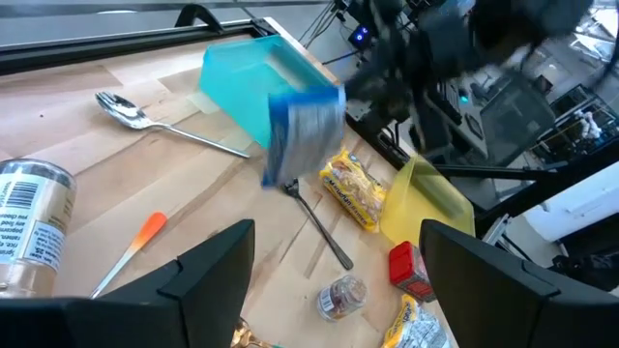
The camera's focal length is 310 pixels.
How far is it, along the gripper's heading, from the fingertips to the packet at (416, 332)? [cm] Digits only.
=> 21.4
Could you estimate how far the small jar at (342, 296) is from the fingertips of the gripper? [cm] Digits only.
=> 27.9
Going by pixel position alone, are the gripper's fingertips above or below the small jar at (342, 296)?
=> above
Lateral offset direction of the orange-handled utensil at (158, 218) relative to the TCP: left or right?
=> left
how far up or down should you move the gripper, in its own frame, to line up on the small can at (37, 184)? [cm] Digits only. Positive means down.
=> +2.9
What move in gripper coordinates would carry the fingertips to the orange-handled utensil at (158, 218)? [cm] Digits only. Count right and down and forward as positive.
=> [-17.4, +9.9, +19.8]
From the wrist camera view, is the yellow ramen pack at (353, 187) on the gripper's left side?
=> nope
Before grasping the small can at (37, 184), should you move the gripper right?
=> nope
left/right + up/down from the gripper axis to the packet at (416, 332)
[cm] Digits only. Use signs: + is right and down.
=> [+12.4, +27.0]
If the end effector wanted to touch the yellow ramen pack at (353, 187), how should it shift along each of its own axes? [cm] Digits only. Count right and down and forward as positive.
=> [+5.8, +14.1, +39.6]
